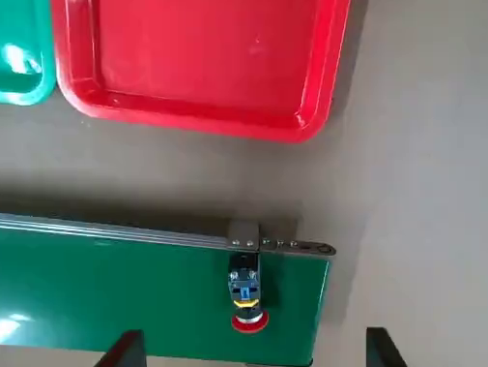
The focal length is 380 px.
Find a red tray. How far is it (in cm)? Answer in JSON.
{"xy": [227, 49], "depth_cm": 37.3}
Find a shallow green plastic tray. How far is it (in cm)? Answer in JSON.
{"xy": [11, 40], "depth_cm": 36.4}
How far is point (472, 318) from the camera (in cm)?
51.4
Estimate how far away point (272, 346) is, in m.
0.433
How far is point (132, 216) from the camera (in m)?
0.441
